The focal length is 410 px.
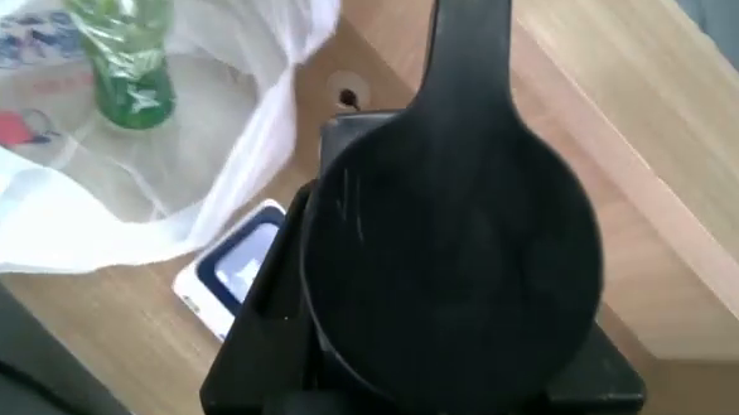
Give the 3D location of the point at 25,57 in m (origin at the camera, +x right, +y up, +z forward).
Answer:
(-0.313, 0.137, 0.360)

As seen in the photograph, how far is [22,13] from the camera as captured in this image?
33.3 cm

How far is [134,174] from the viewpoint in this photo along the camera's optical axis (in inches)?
15.40

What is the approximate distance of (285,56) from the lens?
1.398ft

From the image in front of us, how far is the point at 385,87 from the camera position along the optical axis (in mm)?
463

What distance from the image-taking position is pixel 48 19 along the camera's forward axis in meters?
0.352

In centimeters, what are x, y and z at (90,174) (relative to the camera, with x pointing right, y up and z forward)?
(-26.3, 3.1, 37.5)

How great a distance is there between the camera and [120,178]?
386 millimetres

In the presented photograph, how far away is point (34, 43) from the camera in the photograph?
1.171 ft

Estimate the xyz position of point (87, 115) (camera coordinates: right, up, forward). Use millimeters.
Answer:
(-274, 90, 387)

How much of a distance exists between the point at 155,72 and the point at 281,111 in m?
0.134

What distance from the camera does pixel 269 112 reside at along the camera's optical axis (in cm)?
43.8

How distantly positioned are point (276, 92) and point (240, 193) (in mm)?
117

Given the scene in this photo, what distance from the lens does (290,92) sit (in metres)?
0.458
